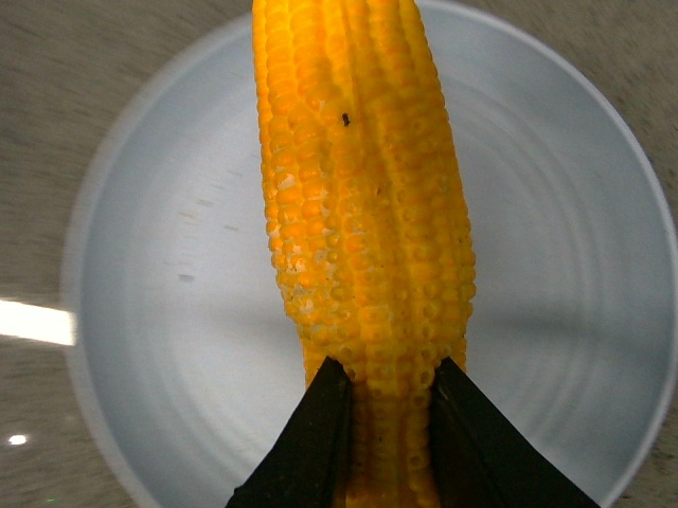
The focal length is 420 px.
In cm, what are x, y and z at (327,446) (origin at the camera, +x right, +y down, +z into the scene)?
(-0.2, 3.1, 6.9)

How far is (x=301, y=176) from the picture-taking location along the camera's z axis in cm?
9.0

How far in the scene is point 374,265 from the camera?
3.32 inches

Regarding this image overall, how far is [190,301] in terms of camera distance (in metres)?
0.177

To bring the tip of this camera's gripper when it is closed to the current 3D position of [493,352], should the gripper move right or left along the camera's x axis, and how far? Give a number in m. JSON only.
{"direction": "right", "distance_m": 0.053}

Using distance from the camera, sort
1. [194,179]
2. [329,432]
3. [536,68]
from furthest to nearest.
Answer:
[194,179] → [536,68] → [329,432]

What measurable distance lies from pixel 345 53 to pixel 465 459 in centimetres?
8.4

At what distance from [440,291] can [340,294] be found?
0.021 meters

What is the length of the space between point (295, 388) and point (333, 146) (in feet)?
0.379

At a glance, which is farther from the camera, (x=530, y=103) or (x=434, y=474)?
(x=530, y=103)

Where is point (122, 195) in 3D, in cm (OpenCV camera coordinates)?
(-8.5, -2.5, 16.3)

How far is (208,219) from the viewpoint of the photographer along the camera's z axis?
178 millimetres

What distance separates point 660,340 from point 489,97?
0.107 m

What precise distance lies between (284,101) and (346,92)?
14mm

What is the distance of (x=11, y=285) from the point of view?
7.61 inches

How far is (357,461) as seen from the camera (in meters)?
0.086

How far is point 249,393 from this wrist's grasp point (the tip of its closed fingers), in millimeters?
93

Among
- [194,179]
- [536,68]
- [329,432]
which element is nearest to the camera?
[329,432]

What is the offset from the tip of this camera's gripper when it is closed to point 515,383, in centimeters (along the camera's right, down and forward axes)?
(6.1, 2.6, 6.4)

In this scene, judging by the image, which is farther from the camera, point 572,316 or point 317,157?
point 572,316

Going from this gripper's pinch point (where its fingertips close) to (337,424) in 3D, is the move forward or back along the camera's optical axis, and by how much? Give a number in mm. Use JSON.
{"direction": "back", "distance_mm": 26}

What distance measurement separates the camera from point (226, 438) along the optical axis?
17.0 centimetres

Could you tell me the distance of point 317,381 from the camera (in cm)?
8.4

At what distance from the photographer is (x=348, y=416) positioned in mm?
82

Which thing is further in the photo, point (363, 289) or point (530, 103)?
point (530, 103)

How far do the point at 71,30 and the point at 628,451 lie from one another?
11.35 inches

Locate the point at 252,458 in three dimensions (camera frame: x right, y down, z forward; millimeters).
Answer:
(-35, 80, 168)
